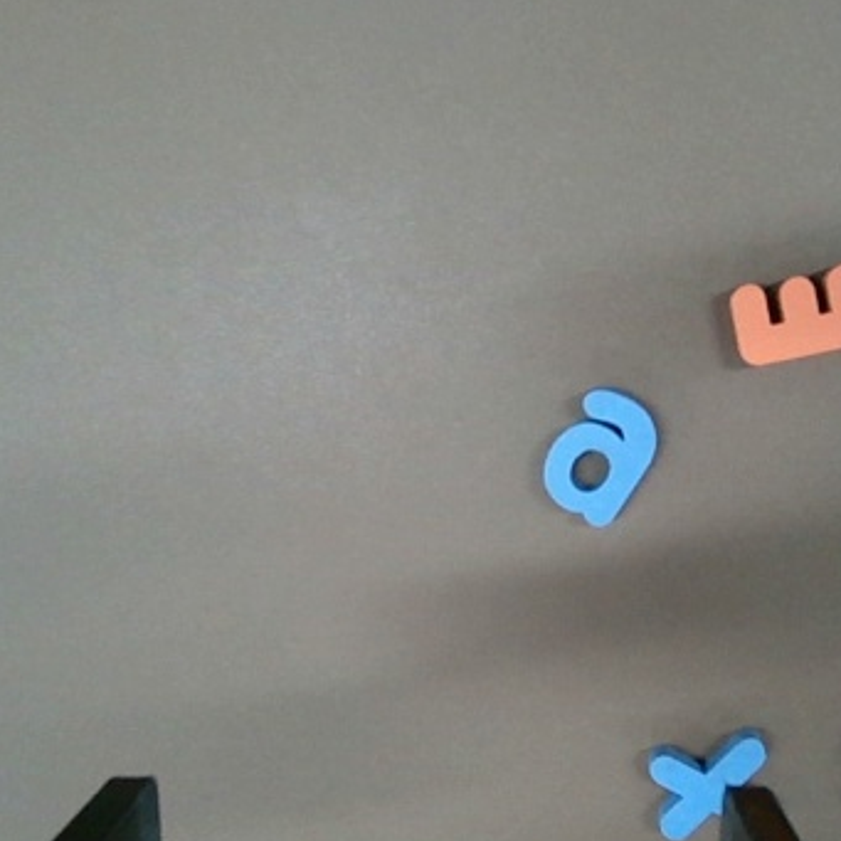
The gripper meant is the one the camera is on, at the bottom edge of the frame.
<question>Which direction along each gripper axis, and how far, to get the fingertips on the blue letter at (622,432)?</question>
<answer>0.042 m right, 0.064 m up and 0.091 m forward.</answer>
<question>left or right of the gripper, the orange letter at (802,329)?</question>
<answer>Right.</answer>
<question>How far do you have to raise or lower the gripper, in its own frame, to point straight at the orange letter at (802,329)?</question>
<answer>0.090 m up.</answer>
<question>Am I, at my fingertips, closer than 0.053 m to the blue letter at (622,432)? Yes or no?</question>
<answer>No.</answer>
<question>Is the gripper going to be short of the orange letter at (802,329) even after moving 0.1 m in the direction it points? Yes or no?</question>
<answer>No.</answer>
